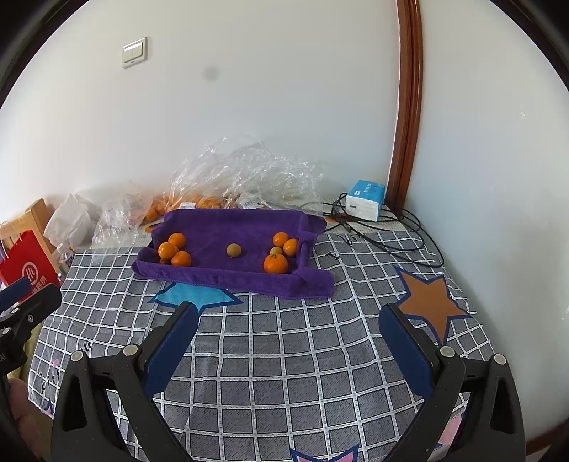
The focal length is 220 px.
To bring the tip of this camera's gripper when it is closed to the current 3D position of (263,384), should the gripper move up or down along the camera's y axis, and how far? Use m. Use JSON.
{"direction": "down", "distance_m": 0.141}

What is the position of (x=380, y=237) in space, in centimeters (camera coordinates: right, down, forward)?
(21.5, -1.2, 48.2)

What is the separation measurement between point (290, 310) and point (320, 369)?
0.350 ft

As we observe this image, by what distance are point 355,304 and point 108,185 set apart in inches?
32.19

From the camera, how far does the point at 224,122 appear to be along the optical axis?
516 millimetres

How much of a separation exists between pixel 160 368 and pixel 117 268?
0.460 m

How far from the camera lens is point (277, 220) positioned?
49.8cm

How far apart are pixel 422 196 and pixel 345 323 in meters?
0.468

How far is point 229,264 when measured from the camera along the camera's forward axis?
40.2cm

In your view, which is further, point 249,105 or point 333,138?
point 333,138

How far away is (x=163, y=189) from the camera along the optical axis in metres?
0.597

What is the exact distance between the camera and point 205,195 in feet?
1.829

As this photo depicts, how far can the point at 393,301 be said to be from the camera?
331mm

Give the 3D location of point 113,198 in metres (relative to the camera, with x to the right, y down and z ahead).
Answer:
(-0.498, -0.126, 0.470)

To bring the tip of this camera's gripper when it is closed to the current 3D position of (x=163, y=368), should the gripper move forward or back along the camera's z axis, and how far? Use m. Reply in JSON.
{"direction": "back", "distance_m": 0.063}

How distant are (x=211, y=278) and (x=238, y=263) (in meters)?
0.068

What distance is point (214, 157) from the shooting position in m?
0.534

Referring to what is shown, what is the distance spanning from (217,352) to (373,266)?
0.317 metres

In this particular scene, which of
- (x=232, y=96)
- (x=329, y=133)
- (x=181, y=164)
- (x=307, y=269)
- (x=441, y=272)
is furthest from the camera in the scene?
(x=329, y=133)

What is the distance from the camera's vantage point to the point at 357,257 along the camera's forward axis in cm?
42.4

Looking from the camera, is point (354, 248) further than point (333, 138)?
No

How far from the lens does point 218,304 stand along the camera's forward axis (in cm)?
33.6

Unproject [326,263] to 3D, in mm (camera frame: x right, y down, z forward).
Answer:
(72, 41, 406)

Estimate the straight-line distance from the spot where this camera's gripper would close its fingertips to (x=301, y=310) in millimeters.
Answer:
210

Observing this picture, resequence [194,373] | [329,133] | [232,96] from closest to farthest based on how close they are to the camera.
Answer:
[194,373]
[232,96]
[329,133]

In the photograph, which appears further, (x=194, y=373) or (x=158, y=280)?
(x=158, y=280)

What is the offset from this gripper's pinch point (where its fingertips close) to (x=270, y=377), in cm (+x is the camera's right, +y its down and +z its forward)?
(-2.4, 13.4, 11.0)
